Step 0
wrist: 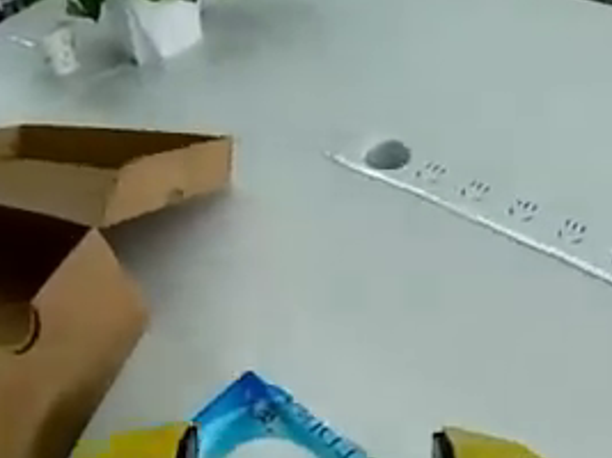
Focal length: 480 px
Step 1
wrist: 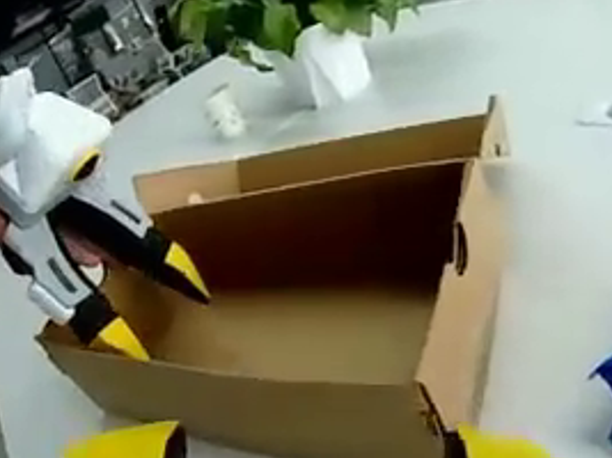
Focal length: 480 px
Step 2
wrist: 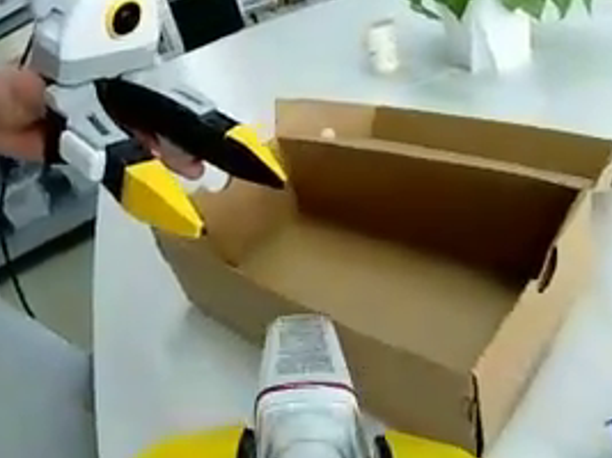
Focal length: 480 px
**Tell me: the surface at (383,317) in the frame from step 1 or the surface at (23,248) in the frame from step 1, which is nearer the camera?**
The surface at (23,248) in the frame from step 1.

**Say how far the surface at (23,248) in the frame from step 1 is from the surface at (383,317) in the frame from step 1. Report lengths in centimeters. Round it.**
24cm.

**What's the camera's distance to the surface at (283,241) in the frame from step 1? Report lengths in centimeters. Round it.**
37cm.

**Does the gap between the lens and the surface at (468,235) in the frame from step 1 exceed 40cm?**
No.

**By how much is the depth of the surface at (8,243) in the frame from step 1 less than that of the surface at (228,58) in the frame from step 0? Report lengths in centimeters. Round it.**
38cm.

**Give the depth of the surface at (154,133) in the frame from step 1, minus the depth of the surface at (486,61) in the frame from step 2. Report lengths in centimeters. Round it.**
45cm.

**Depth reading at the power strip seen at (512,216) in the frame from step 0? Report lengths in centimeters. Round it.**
34cm.

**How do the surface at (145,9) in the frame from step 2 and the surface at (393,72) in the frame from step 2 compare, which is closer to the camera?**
The surface at (145,9) in the frame from step 2.

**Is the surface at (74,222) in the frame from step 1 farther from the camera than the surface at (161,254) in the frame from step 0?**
No.

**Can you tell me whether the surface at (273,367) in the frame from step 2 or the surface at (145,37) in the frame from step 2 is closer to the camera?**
The surface at (273,367) in the frame from step 2.

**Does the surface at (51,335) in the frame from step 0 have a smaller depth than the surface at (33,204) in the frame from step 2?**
Yes.

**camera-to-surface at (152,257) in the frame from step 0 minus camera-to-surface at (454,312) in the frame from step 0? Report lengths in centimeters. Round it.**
8cm.

